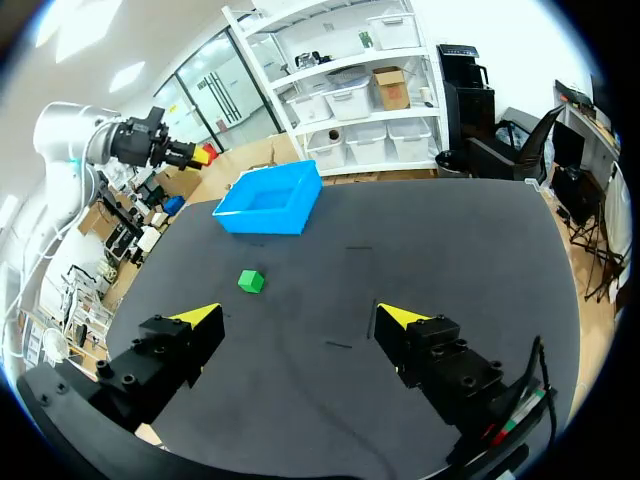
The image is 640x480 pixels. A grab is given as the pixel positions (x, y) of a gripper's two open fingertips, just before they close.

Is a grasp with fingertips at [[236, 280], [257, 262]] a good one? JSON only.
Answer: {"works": false, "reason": "misses"}

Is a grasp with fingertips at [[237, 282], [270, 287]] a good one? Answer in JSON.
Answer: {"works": true}

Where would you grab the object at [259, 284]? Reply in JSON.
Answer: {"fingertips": [[242, 292], [264, 273]]}

